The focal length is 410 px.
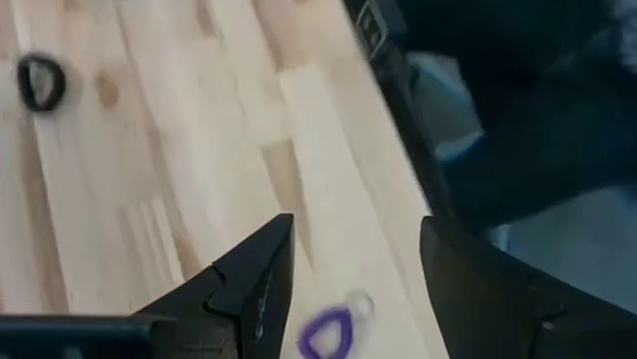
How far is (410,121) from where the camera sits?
0.401 m

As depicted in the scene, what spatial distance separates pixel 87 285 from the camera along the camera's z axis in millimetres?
326

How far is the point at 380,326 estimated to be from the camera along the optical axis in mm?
351

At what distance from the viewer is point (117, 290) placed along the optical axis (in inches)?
12.94

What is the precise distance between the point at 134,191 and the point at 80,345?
34.6cm

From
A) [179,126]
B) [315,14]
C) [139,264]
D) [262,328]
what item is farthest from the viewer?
[315,14]

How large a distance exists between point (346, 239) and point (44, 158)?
0.271m

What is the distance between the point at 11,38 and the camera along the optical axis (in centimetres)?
37.1

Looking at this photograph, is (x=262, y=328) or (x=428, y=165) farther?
(x=428, y=165)

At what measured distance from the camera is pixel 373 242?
1.212 ft

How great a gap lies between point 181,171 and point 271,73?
0.424 ft

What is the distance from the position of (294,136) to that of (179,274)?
158mm

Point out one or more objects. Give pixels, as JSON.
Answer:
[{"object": "small purple rubbery ring", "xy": [327, 340]}]

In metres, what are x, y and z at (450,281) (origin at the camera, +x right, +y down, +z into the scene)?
(0.028, 0.022, 0.086)

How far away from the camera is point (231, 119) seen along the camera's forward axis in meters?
0.381

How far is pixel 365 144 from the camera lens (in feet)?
1.293

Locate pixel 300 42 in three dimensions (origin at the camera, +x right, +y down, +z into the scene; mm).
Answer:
(-19, -141, 414)

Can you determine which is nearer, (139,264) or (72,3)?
(139,264)
